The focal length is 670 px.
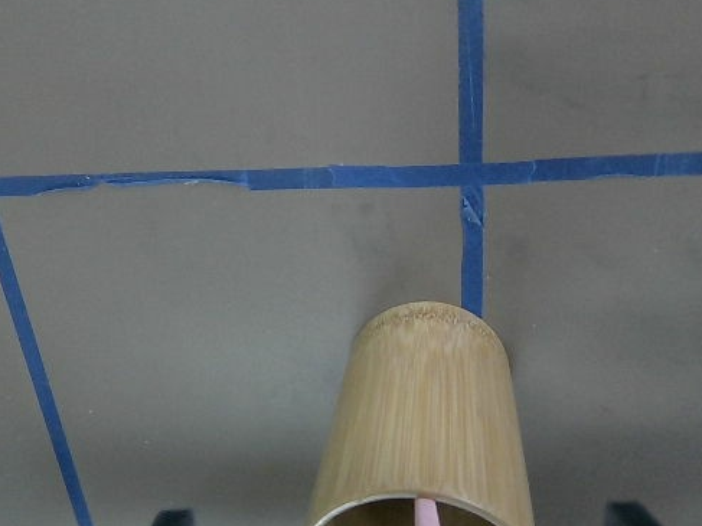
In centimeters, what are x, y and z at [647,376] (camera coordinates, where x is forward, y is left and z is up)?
(32.4, -14.3, -5.5)

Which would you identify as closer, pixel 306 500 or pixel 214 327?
pixel 214 327

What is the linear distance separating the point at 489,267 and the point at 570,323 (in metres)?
0.048

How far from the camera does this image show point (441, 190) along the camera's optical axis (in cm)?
30.0

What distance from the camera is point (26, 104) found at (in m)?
0.310

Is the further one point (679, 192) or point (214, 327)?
point (214, 327)

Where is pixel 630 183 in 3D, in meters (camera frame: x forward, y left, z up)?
(0.288, -0.119, 0.034)

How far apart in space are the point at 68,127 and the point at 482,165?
0.190 meters

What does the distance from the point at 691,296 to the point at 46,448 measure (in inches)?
14.19

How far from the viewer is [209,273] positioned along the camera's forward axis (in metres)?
0.332

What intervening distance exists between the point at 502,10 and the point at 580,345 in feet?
0.517

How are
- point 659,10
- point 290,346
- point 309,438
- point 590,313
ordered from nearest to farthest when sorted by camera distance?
point 659,10 → point 590,313 → point 290,346 → point 309,438

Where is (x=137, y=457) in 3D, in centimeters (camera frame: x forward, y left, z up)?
(38.9, 12.5, -11.4)

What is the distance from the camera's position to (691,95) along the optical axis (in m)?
0.271

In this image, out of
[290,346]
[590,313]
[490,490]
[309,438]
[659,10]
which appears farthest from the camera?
[309,438]

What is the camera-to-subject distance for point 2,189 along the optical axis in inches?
12.96

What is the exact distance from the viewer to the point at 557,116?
0.281 metres

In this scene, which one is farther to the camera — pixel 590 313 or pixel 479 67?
pixel 590 313

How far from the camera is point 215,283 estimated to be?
1.097 ft

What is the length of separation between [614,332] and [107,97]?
0.258 meters

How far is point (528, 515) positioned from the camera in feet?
0.755

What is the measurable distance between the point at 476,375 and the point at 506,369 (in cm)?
4.3

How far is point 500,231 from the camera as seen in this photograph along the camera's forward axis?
11.98 inches
